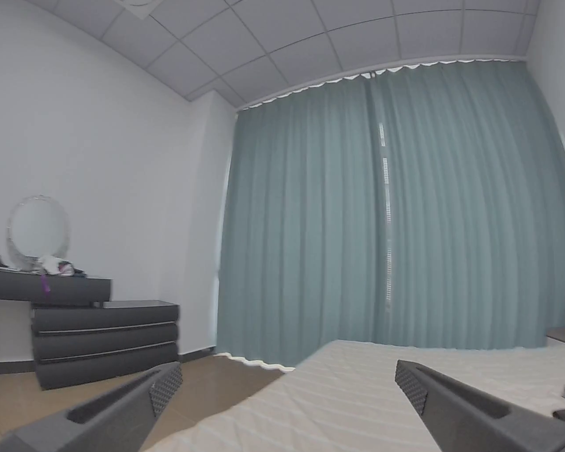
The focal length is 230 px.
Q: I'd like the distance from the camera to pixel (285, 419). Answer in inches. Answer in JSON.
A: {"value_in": 20}
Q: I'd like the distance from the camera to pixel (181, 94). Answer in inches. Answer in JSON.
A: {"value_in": 96}
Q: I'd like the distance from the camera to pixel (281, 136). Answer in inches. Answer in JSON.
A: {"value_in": 93}
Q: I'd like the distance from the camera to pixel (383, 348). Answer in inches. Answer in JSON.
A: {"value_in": 48}
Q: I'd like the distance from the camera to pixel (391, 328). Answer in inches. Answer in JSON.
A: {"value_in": 58}
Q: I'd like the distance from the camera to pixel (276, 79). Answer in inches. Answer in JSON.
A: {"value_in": 91}
